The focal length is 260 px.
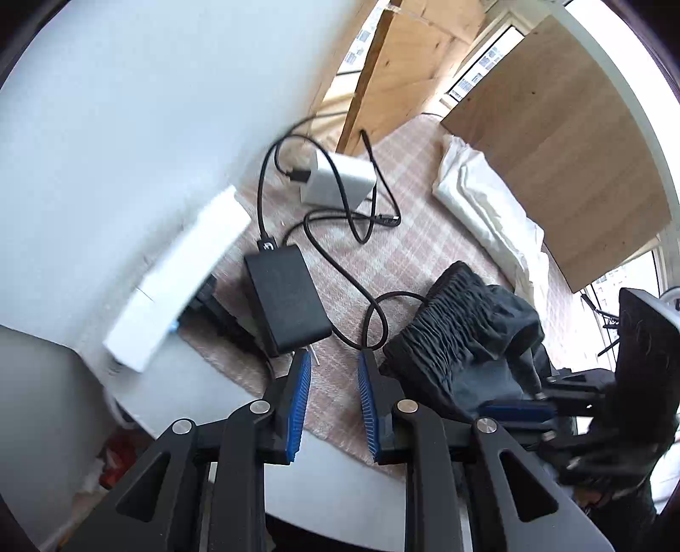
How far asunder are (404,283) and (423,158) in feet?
0.761

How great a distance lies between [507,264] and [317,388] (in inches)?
12.39

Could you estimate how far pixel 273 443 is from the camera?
0.063 metres

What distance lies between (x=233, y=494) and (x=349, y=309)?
0.641ft

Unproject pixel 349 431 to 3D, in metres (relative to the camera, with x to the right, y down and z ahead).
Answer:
(0.010, 0.123, 0.198)

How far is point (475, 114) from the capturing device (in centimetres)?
38.1

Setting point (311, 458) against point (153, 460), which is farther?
point (311, 458)

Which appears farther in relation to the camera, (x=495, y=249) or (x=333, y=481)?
(x=495, y=249)

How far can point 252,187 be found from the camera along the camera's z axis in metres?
0.233

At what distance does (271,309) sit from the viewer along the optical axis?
16.9 centimetres

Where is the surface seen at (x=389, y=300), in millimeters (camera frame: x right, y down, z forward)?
(51, 13, 252)

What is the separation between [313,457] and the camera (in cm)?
17.9

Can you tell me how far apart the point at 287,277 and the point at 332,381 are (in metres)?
0.094

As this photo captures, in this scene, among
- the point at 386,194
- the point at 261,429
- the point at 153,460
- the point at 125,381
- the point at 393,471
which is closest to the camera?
the point at 153,460

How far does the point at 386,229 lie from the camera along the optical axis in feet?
0.916

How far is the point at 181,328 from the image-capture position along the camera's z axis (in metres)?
0.174

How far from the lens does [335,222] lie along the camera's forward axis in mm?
255
